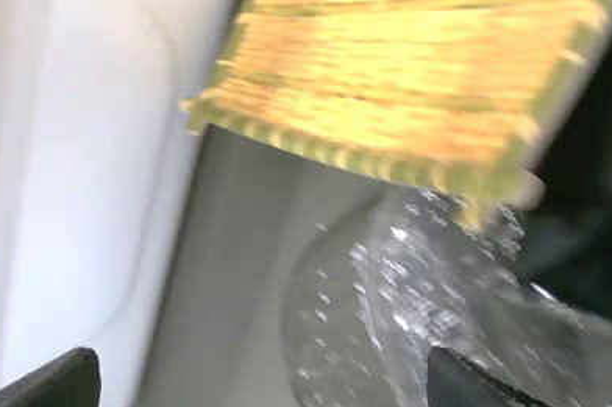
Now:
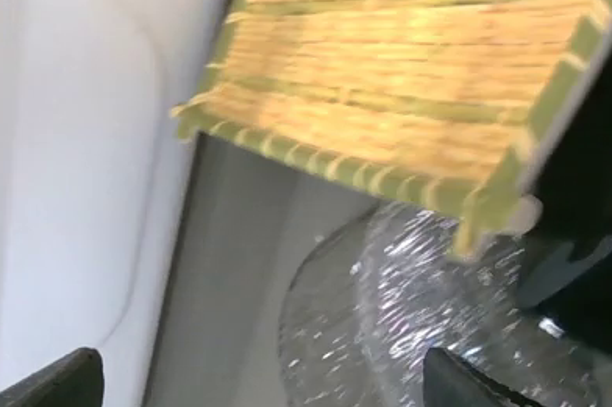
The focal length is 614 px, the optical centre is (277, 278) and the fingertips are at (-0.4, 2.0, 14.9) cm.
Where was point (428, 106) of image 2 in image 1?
[434, 99]
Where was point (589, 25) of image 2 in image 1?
[585, 27]
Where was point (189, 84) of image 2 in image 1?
[199, 81]
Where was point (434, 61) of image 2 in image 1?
[440, 58]
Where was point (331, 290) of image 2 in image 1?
[334, 273]
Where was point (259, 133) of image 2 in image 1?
[269, 125]
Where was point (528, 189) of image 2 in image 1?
[532, 169]
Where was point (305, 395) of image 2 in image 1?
[307, 371]
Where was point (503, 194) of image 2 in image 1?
[508, 174]
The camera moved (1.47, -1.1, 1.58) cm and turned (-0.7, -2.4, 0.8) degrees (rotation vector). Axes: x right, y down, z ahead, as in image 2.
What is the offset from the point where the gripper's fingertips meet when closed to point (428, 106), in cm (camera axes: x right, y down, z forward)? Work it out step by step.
Same point in image 1: (434, 99)
Lens distortion: small
Without the rotation = (434, 99) rotated by (0.7, 2.4, -0.8) degrees = (460, 86)
Disparity in x = 460 - 428 = 32 px
Pixels from centre = 460 - 277 = 183 px
Depth = (focal length * move right - pixels from centre * move ahead) / disparity = (614 * 1.47 - 183 * 1.58) / 32 = (902.58 - 289.14) / 32 = 613.44 / 32 = 19.2 cm
Right of the camera = (x - centre x) * depth / focal length = (428 - 277) * 19.2 / 614 = 4.7 cm
Down from the camera = (y - centre y) * depth / focal length = (106 - 278) * 19.2 / 614 = -5.4 cm
Offset = (right, down, depth) - fingertips = (4.7, -5.4, 19.2) - (-0.4, 2.0, 14.9) = (5.1, -7.4, 4.3) cm
Would the fingertips close on that exact spot? no
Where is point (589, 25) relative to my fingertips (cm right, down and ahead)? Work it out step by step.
Same point in image 1: (585, 27)
Lens distortion: small
Without the rotation = (585, 27) rotated by (0.7, 2.4, -0.8) degrees = (616, 8)
Disparity in x = 616 - 589 = 27 px
Pixels from centre = 616 - 277 = 339 px
Depth = (focal length * move right - pixels from centre * move ahead) / disparity = (614 * 1.47 - 339 * 1.58) / 27 = (902.58 - 535.62) / 27 = 366.96 / 27 = 13.6 cm
Right of the camera = (x - centre x) * depth / focal length = (589 - 277) * 13.6 / 614 = 6.9 cm
Down from the camera = (y - centre y) * depth / focal length = (25 - 278) * 13.6 / 614 = -5.6 cm
Offset = (right, down, depth) - fingertips = (6.9, -5.6, 13.6) - (-0.4, 2.0, 14.9) = (7.3, -7.6, -1.3) cm
Would the fingertips close on that exact spot? no
